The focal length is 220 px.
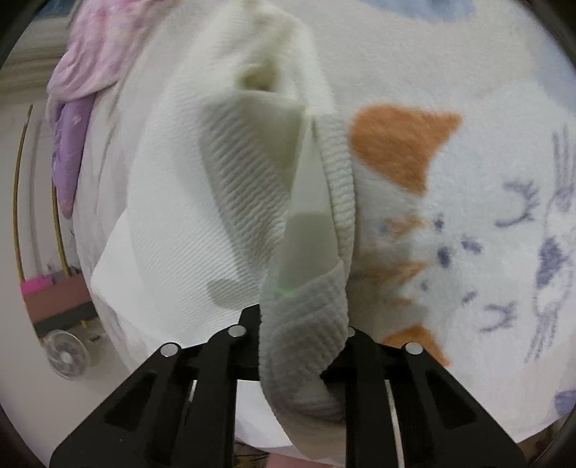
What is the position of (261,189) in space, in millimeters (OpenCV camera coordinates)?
(-9, -16, 77)

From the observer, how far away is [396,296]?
0.296ft

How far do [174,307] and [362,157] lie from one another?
0.430ft

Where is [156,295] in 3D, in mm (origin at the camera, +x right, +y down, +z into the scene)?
(-88, 40, 127)

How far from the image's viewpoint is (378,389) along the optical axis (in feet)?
0.15

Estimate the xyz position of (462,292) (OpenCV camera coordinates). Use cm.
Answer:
(7.5, 2.5, 7.1)

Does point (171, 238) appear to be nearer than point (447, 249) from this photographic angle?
No

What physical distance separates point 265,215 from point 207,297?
5.5cm

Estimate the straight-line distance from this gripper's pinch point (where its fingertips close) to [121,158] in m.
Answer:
0.26

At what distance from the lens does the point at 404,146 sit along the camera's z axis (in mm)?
76

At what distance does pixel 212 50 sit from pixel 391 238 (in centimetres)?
11.4

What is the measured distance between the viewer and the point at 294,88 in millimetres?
79

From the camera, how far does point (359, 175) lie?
0.286 ft

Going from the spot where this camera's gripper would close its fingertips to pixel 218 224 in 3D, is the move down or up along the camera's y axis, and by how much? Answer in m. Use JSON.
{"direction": "up", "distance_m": 0.041}

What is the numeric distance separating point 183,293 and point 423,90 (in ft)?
0.50

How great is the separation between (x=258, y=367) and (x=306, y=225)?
1.88 inches

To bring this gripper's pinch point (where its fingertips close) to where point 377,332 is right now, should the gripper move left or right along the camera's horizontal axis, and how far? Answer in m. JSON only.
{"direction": "right", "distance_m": 0.044}

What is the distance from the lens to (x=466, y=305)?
2.78 inches

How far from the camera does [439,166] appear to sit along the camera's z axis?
0.224 ft

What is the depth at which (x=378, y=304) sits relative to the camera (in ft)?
0.31

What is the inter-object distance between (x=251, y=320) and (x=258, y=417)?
6.50 inches

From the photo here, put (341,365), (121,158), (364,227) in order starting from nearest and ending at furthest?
1. (341,365)
2. (364,227)
3. (121,158)

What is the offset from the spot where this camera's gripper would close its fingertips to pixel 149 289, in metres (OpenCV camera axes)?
(-0.097, 0.001, 0.000)

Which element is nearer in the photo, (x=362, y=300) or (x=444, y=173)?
(x=444, y=173)

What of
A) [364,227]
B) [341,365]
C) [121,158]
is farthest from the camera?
[121,158]

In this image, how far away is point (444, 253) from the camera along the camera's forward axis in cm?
7.4

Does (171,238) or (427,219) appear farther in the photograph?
(171,238)
